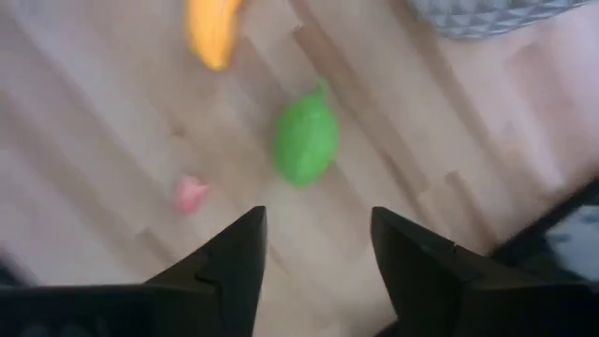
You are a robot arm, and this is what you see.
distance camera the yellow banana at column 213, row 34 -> Around 0.216m.
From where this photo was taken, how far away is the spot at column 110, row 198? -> Around 0.257m.
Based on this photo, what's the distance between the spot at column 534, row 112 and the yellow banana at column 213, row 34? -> Around 0.287m.
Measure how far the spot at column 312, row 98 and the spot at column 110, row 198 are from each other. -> Around 0.189m.
